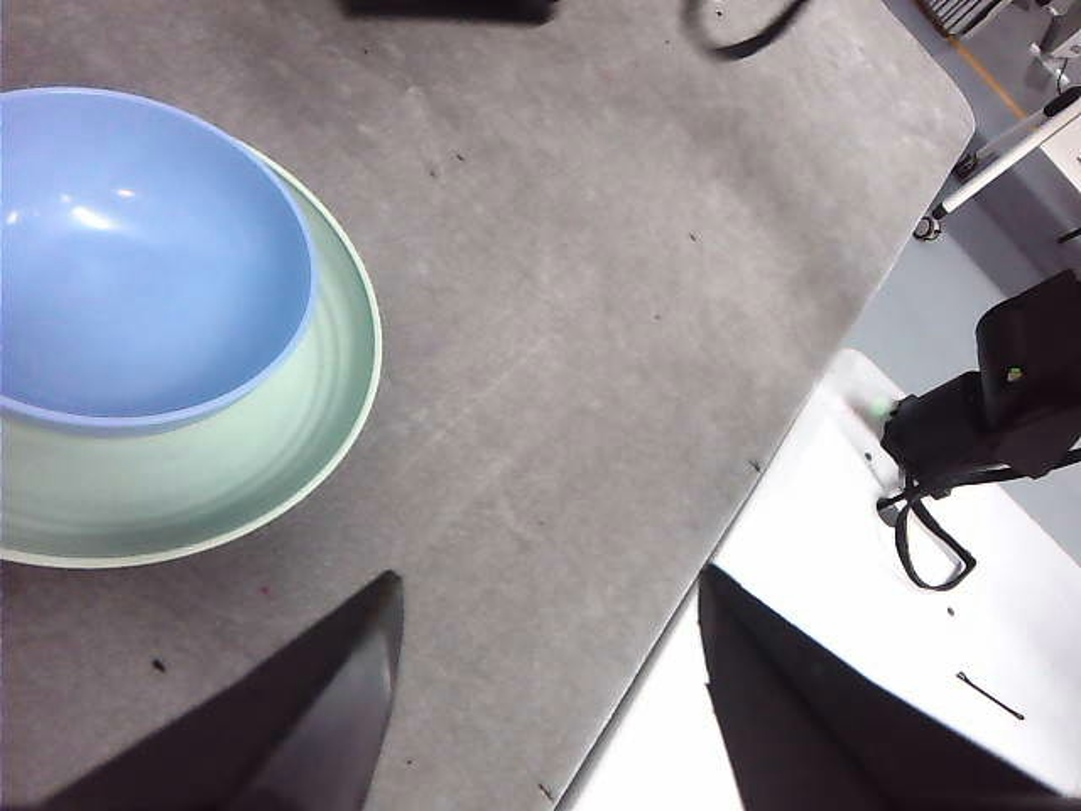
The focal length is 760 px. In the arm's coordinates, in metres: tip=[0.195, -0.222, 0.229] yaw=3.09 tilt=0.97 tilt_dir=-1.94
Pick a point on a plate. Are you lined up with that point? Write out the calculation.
Plate: at (92, 502)
Going straight down, the gripper lands at: (326, 753)
Error right in the picture ≈ -0.093 m
Error up in the picture ≈ 0.066 m
Picture right, in the arm's axes = (cos(yaw), sin(yaw)) = (cos(3.09), sin(3.09)) = (-0.999, 0.052)
Picture up, in the arm's axes = (-sin(yaw), cos(yaw)) = (-0.052, -0.999)
Move = error right · picture right + error up · picture up = -0.093 · (-0.999, 0.052) + 0.066 · (-0.052, -0.999) = (0.089, -0.071) m
Goal = tip + move = (0.195, -0.222) + (0.089, -0.071) = (0.284, -0.293) m
Distance to move = √(0.089² + (-0.071)²) = 0.114 m
Lined up (within 0.02 m)? 0.114 ≥ 0.02, so no
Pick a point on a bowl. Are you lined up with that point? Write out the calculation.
Bowl: at (159, 277)
Going straight down, the gripper lands at: (326, 753)
Error right in the picture ≈ -0.093 m
Error up in the picture ≈ 0.156 m
Picture right, in the arm's axes = (cos(yaw), sin(yaw)) = (cos(3.09), sin(3.09)) = (-0.999, 0.052)
Picture up, in the arm's axes = (-sin(yaw), cos(yaw)) = (-0.052, -0.999)
Move = error right · picture right + error up · picture up = -0.093 · (-0.999, 0.052) + 0.156 · (-0.052, -0.999) = (0.085, -0.161) m
Goal = tip + move = (0.195, -0.222) + (0.085, -0.161) = (0.280, -0.383) m
Distance to move = √(0.085² + (-0.161)²) = 0.182 m
Lined up (within 0.02 m)? 0.182 ≥ 0.02, so no
